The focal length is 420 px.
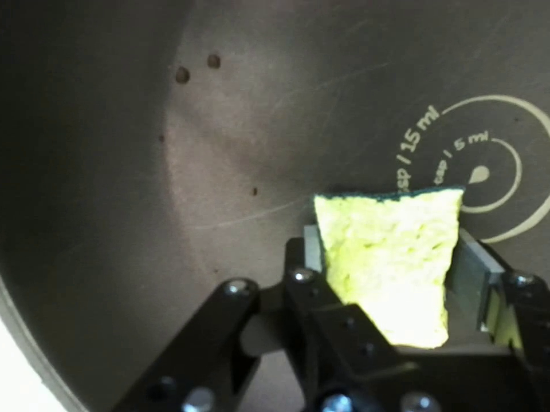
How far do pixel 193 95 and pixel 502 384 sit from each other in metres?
0.130

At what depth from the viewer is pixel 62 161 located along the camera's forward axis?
0.151 m

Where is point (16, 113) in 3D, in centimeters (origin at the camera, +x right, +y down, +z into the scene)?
(-7.8, -2.8, 13.3)

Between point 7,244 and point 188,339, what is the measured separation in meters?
0.078

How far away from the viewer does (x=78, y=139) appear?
15.2cm

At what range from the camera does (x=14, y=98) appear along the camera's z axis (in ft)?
0.428

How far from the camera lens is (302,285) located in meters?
0.115

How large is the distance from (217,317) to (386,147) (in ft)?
0.291

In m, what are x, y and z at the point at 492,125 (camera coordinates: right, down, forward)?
(0.078, -0.029, 0.145)

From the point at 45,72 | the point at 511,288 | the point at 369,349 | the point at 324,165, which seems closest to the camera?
the point at 369,349

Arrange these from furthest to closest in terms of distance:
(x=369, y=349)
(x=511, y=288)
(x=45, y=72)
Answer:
(x=45, y=72), (x=511, y=288), (x=369, y=349)

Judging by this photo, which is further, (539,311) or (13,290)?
(13,290)

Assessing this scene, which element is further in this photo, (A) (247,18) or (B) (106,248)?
(B) (106,248)

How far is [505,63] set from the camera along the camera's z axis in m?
0.137

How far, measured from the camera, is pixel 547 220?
155 mm

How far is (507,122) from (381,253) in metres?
0.065

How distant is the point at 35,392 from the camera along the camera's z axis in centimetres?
23.2

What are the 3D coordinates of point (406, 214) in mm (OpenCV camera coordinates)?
(46, 3, 144)

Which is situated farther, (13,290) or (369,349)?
(13,290)

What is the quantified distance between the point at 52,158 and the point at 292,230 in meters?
0.089

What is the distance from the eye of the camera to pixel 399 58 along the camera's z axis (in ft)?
0.464

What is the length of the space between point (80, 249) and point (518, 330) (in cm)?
14.6

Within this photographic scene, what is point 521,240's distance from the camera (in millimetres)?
160
